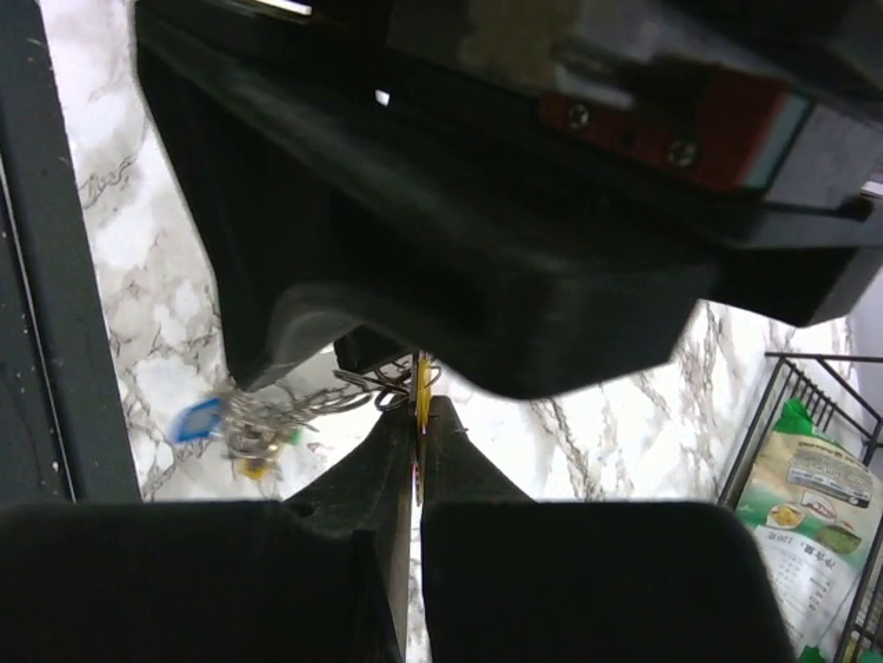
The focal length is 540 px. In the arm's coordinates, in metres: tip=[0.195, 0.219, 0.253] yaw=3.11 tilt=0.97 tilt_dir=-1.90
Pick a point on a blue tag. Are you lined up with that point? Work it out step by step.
Blue tag: at (197, 419)
Where the gripper would land if it went straight down: (297, 375)
Gap right in the image: about -0.063 m
Gap up in the image: about -0.027 m
Image right, in the arm's axes = (cos(yaw), sin(yaw)) = (cos(3.11), sin(3.11)) = (-1.000, 0.032)
Image up, in the arm's axes = (-sin(yaw), cos(yaw)) = (-0.032, -1.000)
Move = gap right * image right + gap up * image up = -0.063 * (-1.000, 0.032) + (-0.027) * (-0.032, -1.000) = (0.064, 0.025) m
Target = tip + move = (0.195, 0.219) + (0.064, 0.025) = (0.259, 0.244) m
Length of the move = sqrt(0.064^2 + 0.025^2) = 0.069 m
Lined up (within 0.02 m)? 0.069 >= 0.02, so no
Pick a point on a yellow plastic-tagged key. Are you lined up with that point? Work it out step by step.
Yellow plastic-tagged key: at (421, 391)
Where the gripper would land if it went straight down: (297, 375)
Gap right in the image: about -0.007 m, ignoring height (the point only appears right of the landing spot because of the viewpoint)
Gap up in the image: about 0.005 m, ignoring height (the point only appears below the landing spot because of the viewpoint)
Image right, in the arm's axes = (cos(yaw), sin(yaw)) = (cos(3.11), sin(3.11)) = (-1.000, 0.032)
Image up, in the arm's axes = (-sin(yaw), cos(yaw)) = (-0.032, -1.000)
Move = gap right * image right + gap up * image up = -0.007 * (-1.000, 0.032) + 0.005 * (-0.032, -1.000) = (0.007, -0.005) m
Target = tip + move = (0.195, 0.219) + (0.007, -0.005) = (0.202, 0.214) m
Length of the move = sqrt(0.007^2 + (-0.005)^2) = 0.009 m
Lined up (within 0.02 m)? 0.009 < 0.02, so yes
